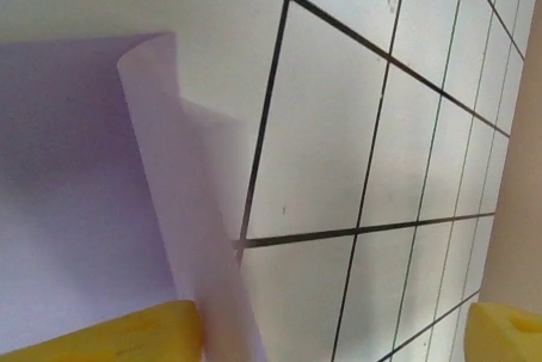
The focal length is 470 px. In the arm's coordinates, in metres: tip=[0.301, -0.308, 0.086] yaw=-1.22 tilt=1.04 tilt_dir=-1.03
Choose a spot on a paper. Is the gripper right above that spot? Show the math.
Paper: pixel (53, 196)
Spot straight below the gripper: (97, 235)
Gap right in the image ≈ -0.010 m
Gap up in the image ≈ 0.014 m
Image right, in the arm's axes = (cos(yaw), sin(yaw)) = (cos(-1.22), sin(-1.22)) = (0.344, -0.939)
Image up, in the arm's axes = (-sin(yaw), cos(yaw)) = (0.939, 0.344)
Move = gap right · image right + gap up · image up = -0.010 · (0.344, -0.939) + 0.014 · (0.939, 0.344) = (0.010, 0.014) m
New position = tip + move = (0.301, -0.308) + (0.010, 0.014) = (0.311, -0.294) m
Distance to move = √(0.010² + 0.014²) = 0.017 m
Lined up (within 0.02 m)? 0.017 < 0.02, so yes
